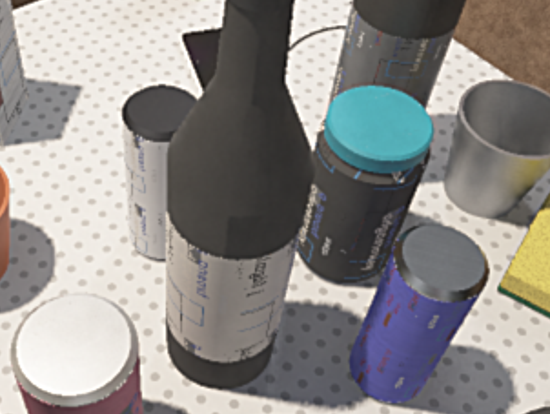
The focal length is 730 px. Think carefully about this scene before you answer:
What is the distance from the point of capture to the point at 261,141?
13.18 inches

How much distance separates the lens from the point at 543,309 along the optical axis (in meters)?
0.560

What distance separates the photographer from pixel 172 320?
458 millimetres

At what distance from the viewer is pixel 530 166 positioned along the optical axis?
0.557m

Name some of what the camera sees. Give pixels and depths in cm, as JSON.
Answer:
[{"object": "can", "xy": [81, 385], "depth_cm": 35.2}]

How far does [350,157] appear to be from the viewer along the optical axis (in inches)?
18.30
